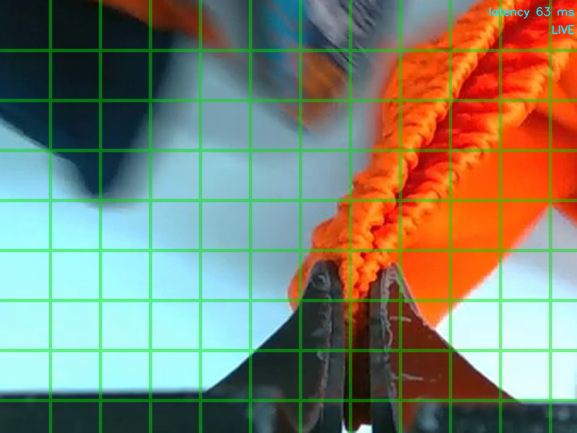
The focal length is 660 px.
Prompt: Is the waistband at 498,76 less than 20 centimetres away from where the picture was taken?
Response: Yes.

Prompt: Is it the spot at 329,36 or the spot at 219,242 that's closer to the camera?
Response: The spot at 329,36.

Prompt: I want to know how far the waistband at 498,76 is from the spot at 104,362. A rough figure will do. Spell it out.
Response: Thirty-nine centimetres.

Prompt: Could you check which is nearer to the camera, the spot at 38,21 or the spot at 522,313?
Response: The spot at 38,21.

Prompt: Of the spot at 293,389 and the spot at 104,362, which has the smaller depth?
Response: The spot at 293,389.

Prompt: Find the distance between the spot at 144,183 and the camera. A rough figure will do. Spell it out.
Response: Forty-eight centimetres.

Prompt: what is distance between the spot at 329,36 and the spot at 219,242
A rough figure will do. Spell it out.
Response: Sixteen centimetres.

